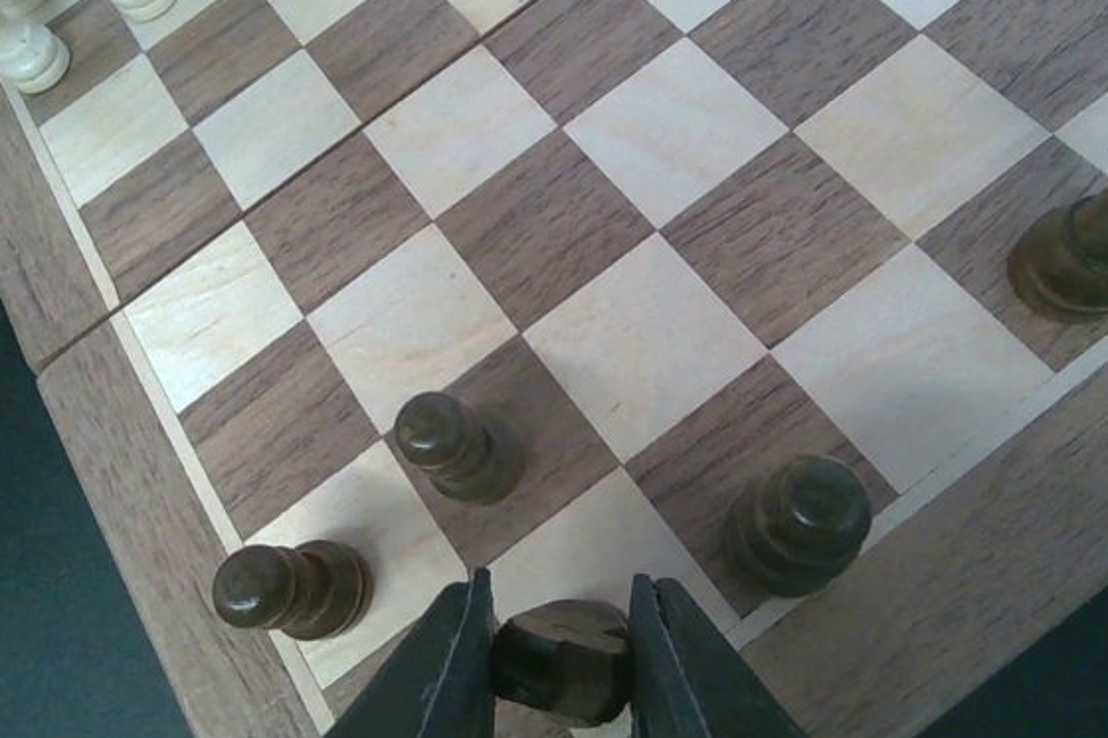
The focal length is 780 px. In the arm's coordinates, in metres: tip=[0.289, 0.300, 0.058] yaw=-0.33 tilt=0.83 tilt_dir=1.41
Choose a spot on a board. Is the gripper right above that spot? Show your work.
Board: at (663, 171)
Going straight down, the gripper lands at: (562, 625)
Error right in the image ≈ 0.016 m
Error up in the image ≈ 0.080 m
Image right, in the arm's axes = (cos(yaw), sin(yaw)) = (cos(-0.33), sin(-0.33)) = (0.946, -0.324)
Image up, in the arm's axes = (-sin(yaw), cos(yaw)) = (0.324, 0.946)
Move = error right · image right + error up · image up = 0.016 · (0.946, -0.324) + 0.080 · (0.324, 0.946) = (0.041, 0.070) m
Target = tip + move = (0.289, 0.300) + (0.041, 0.070) = (0.330, 0.370) m
Length of the move = √(0.041² + 0.070²) = 0.081 m
Lined up (within 0.02 m)? 0.081 ≥ 0.02, so no
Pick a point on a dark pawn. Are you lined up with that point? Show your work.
Dark pawn: at (307, 590)
Going straight down, the gripper lands at: (562, 625)
Error right in the image ≈ -0.039 m
Error up in the image ≈ 0.005 m
Image right, in the arm's axes = (cos(yaw), sin(yaw)) = (cos(-0.33), sin(-0.33)) = (0.946, -0.324)
Image up, in the arm's axes = (-sin(yaw), cos(yaw)) = (0.324, 0.946)
Move = error right · image right + error up · image up = -0.039 · (0.946, -0.324) + 0.005 · (0.324, 0.946) = (-0.035, 0.017) m
Target = tip + move = (0.289, 0.300) + (-0.035, 0.017) = (0.254, 0.317) m
Length of the move = √((-0.035)² + 0.017²) = 0.039 m
Lined up (within 0.02 m)? 0.039 ≥ 0.02, so no
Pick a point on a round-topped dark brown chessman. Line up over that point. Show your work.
Round-topped dark brown chessman: at (465, 452)
Going straight down, the gripper lands at: (562, 625)
Error right in the image ≈ -0.014 m
Error up in the image ≈ 0.024 m
Image right, in the arm's axes = (cos(yaw), sin(yaw)) = (cos(-0.33), sin(-0.33)) = (0.946, -0.324)
Image up, in the arm's axes = (-sin(yaw), cos(yaw)) = (0.324, 0.946)
Move = error right · image right + error up · image up = -0.014 · (0.946, -0.324) + 0.024 · (0.324, 0.946) = (-0.005, 0.027) m
Target = tip + move = (0.289, 0.300) + (-0.005, 0.027) = (0.284, 0.327) m
Length of the move = √((-0.005)² + 0.027²) = 0.027 m
Lined up to begin with (within 0.02 m)? 0.027 ≥ 0.02, so no
